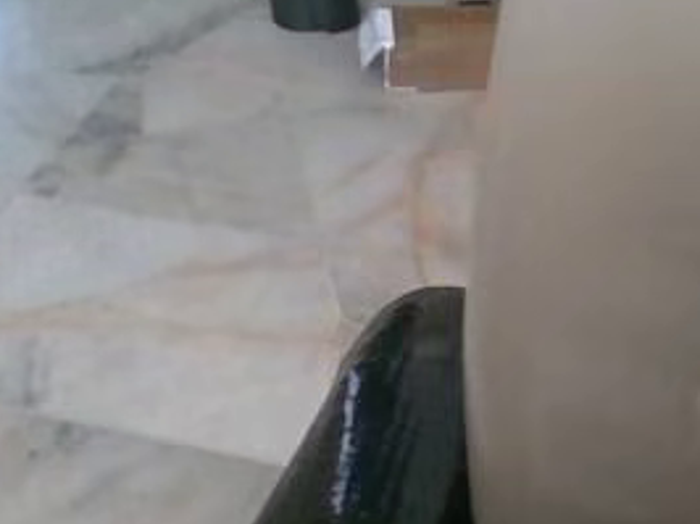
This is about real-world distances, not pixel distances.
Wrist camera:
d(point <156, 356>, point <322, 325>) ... 17.1 cm
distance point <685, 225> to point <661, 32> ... 1.5 cm
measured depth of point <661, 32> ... 8.3 cm
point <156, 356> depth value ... 111.5 cm
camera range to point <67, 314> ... 117.5 cm
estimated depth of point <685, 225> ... 8.5 cm
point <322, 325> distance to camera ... 113.3 cm
